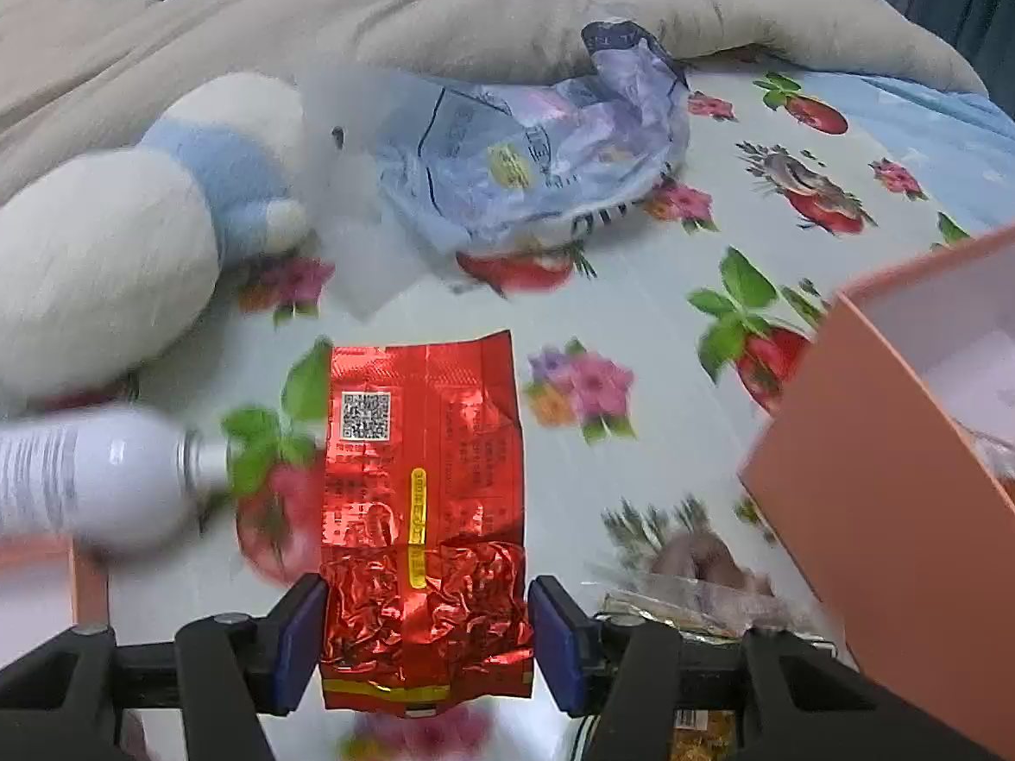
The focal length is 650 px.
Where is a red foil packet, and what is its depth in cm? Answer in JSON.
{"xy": [424, 569], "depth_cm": 15.0}
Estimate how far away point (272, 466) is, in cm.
28.8
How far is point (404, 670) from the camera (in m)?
0.143
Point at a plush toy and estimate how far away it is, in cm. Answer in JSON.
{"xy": [84, 278], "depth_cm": 23.3}
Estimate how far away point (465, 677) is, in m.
0.144
